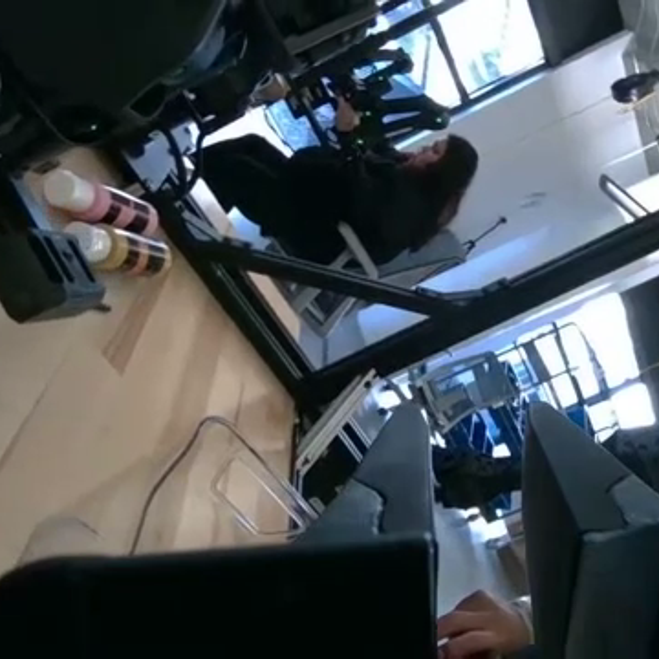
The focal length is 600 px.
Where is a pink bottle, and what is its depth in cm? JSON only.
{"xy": [92, 202], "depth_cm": 44.6}
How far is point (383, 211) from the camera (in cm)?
223.3
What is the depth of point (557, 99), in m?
4.50
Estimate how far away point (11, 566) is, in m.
0.29
